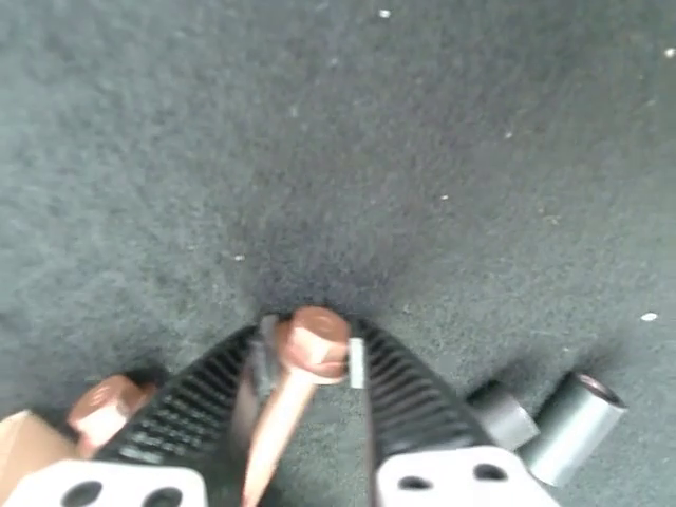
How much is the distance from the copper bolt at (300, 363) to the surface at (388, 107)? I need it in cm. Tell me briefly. Roughly 6.8 centimeters.
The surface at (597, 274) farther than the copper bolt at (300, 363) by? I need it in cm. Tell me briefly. The surface at (597, 274) sits 3.2 centimeters further back.
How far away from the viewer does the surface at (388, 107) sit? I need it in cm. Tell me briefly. 12.0 centimeters.
